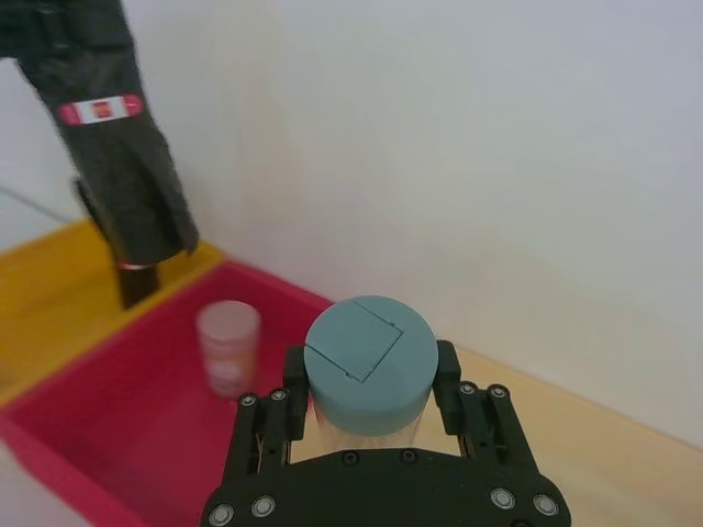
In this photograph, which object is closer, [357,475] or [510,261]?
[357,475]

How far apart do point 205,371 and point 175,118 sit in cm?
24.9

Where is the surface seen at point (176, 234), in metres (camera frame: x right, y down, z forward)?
(-0.106, -0.018, 0.257)

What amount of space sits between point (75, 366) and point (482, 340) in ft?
1.076

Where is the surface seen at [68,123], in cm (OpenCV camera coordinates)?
(-14.1, -7.0, 21.2)

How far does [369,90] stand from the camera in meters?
0.319

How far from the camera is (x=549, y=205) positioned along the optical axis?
297 mm

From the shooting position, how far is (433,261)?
0.365 meters

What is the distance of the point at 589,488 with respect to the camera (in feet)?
1.174

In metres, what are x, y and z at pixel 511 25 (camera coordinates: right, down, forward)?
(0.095, -0.143, 0.257)

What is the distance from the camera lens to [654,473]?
33.6cm

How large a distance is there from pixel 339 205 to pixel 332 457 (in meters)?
0.289

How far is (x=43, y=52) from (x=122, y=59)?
32 mm

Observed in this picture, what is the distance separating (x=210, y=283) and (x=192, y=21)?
0.776 ft

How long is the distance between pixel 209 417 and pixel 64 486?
0.428ft

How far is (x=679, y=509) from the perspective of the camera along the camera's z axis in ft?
1.101

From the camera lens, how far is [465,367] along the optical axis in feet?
1.229

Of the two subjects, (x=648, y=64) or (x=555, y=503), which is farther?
(x=648, y=64)

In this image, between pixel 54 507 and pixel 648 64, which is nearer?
pixel 648 64

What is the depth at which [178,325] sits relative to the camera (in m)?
0.412

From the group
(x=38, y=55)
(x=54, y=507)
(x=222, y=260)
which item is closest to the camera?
(x=38, y=55)

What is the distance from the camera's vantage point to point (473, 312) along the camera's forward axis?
36.9cm

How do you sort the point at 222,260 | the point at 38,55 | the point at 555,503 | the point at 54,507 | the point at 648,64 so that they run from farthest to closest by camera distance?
1. the point at 222,260
2. the point at 54,507
3. the point at 648,64
4. the point at 38,55
5. the point at 555,503
